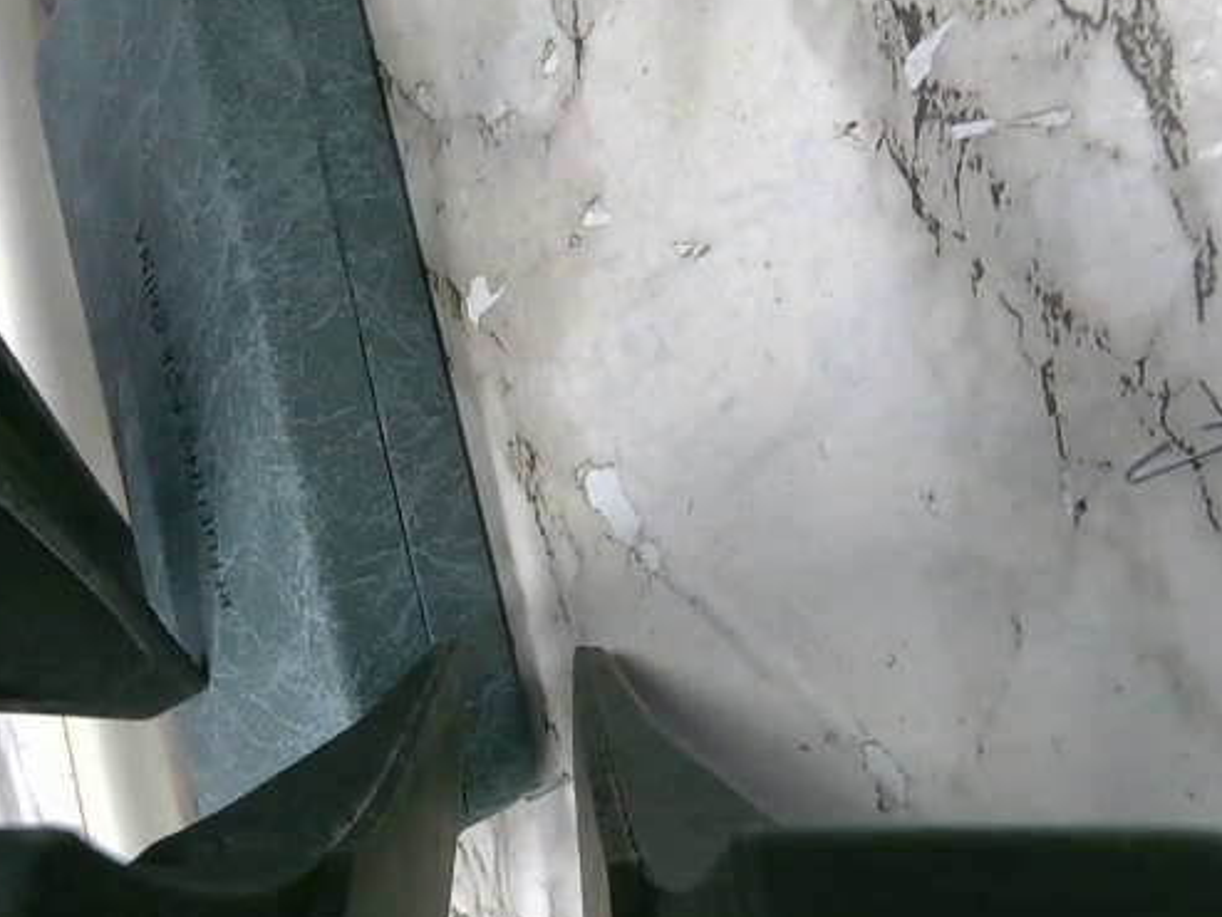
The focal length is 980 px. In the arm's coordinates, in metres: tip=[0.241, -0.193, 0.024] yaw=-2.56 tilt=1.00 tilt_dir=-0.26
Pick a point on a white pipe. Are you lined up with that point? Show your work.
White pipe: pixel (135, 781)
Spot straight below the gripper: (571, 655)
Gap right in the picture ≈ -0.145 m
Gap up in the picture ≈ -0.065 m
Picture right, in the arm's axes = (cos(yaw), sin(yaw)) = (cos(-2.56), sin(-2.56)) = (-0.836, -0.549)
Picture up, in the arm's axes = (-sin(yaw), cos(yaw)) = (0.549, -0.836)
Move = gap right · picture right + gap up · picture up = -0.145 · (-0.836, -0.549) + (-0.065) · (0.549, -0.836) = (0.086, 0.134) m
New position = tip + move = (0.241, -0.193) + (0.086, 0.134) = (0.327, -0.059) m
Length of the move = √(0.086² + 0.134²) = 0.159 m
Lined up (within 0.02 m)? 0.159 ≥ 0.02, so no
